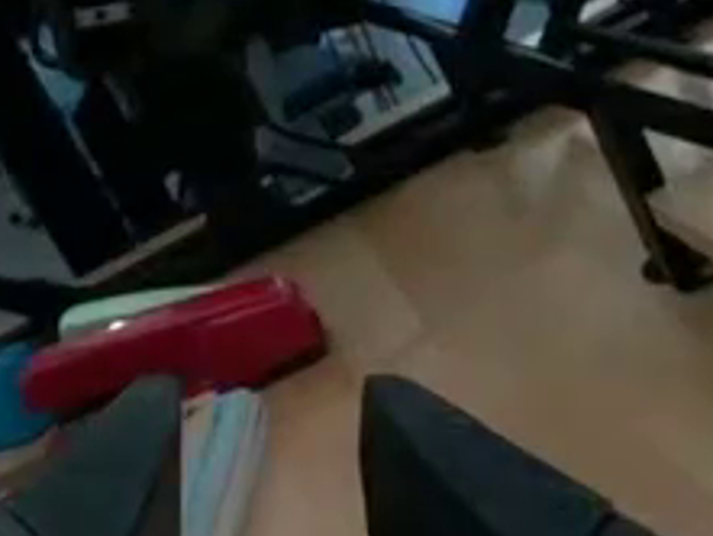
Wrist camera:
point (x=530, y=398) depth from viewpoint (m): 0.45
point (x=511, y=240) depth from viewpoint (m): 0.59
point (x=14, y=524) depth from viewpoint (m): 0.07
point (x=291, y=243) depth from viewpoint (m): 0.75
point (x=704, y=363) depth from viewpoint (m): 0.43
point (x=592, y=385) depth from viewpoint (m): 0.45
